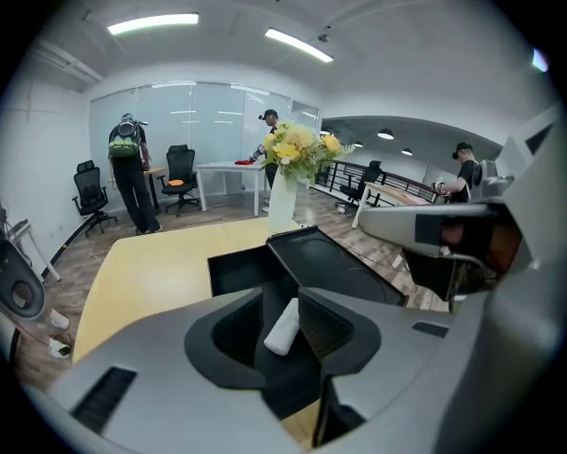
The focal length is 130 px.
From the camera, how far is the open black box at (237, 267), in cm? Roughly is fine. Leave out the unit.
23
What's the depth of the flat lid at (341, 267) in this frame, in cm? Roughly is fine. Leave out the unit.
20
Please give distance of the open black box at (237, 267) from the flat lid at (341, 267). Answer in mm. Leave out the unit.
181
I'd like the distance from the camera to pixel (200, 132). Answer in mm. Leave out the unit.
1986
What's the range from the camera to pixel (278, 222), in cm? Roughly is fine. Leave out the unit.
35
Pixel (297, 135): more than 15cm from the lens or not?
yes
